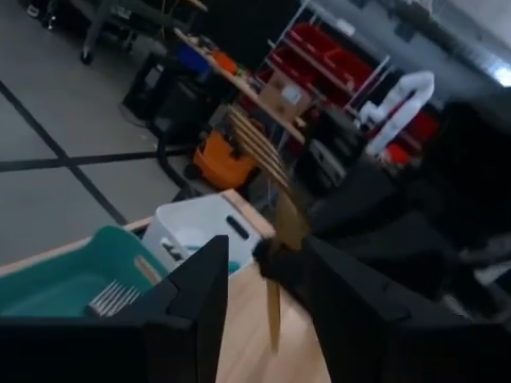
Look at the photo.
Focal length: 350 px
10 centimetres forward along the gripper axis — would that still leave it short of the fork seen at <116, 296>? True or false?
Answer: true
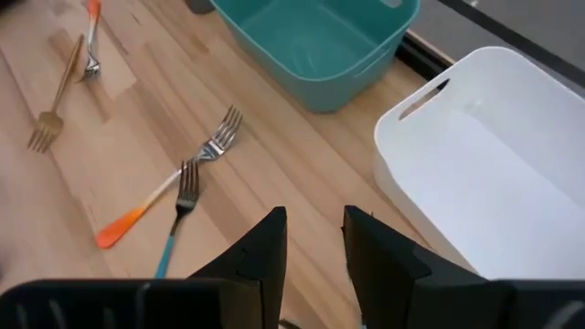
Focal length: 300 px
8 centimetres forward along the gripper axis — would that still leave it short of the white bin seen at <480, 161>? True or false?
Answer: true
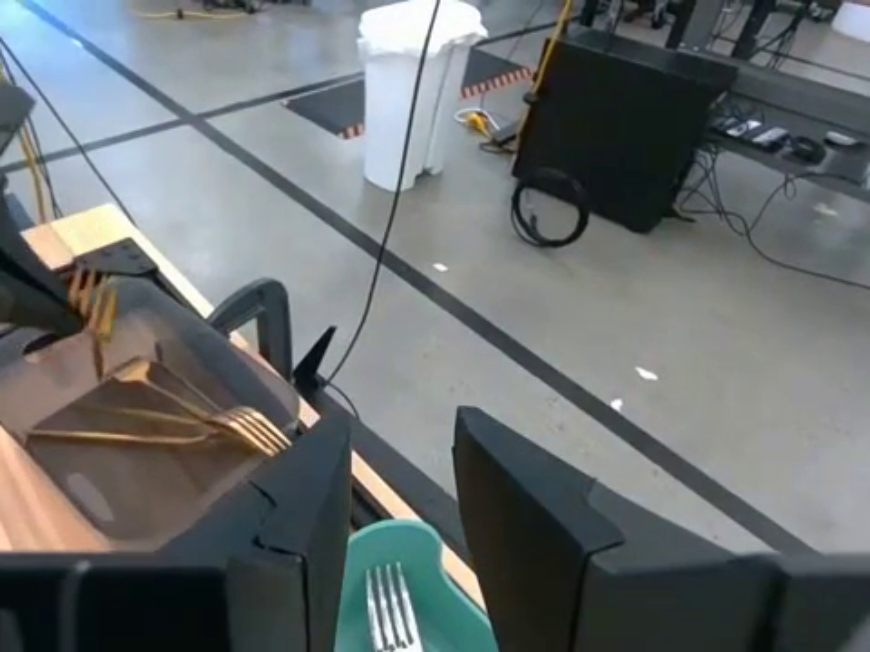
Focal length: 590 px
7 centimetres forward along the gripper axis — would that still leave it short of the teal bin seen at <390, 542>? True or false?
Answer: true
